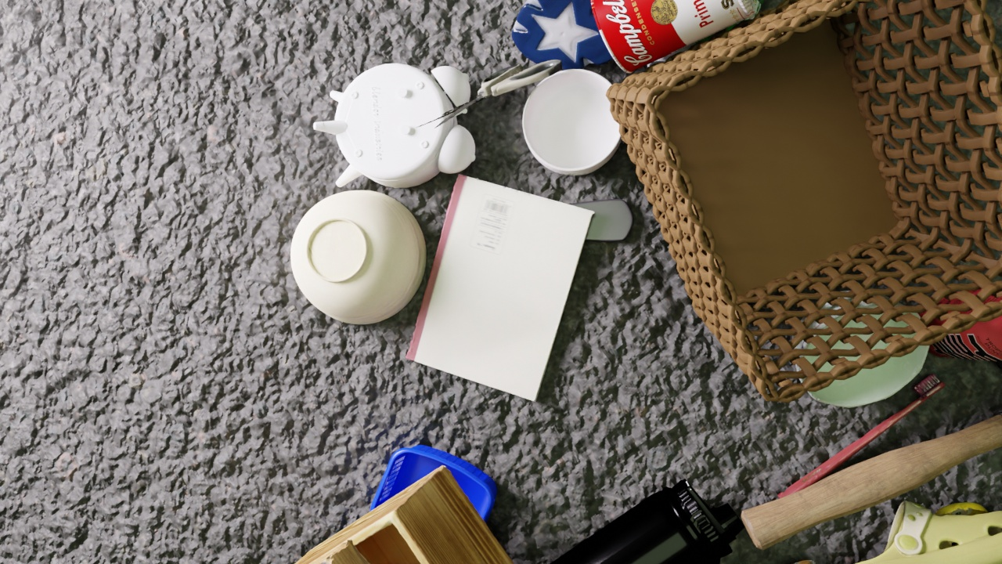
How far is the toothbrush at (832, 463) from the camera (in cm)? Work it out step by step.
Opposite edges: (781, 497), (937, 378)
True size across the line of sight ~ 19.1 cm
Size in pixels = sqrt((937 - 781)**2 + (497 - 378)**2) = 196 px
Focal length ~ 720 px
Depth = focal length * true size / size in pixels = 720 * 19.1 / 196 = 70.2 cm
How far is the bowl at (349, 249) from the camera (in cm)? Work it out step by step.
Opposite edges: (290, 257), (425, 257)
True size across the line of sight ~ 14.5 cm
Size in pixels = 425 - 290 = 135 px
Depth = focal length * true size / size in pixels = 720 * 14.5 / 135 = 77.3 cm
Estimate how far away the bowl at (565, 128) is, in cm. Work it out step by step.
Opposite edges: (571, 69), (571, 175)
True size across the line of sight ~ 11.0 cm
Size in pixels = 175 - 69 = 106 px
Depth = focal length * true size / size in pixels = 720 * 11.0 / 106 = 74.7 cm
